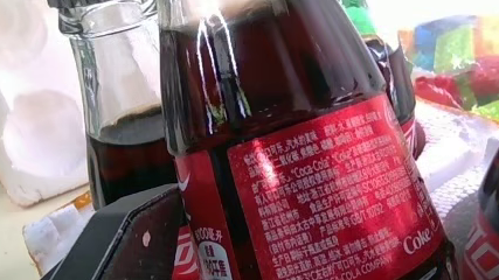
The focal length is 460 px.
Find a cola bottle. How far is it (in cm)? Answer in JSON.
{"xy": [326, 251], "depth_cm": 7.8}
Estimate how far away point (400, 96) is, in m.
0.20
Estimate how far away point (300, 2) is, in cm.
8.6
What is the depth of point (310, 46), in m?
0.08
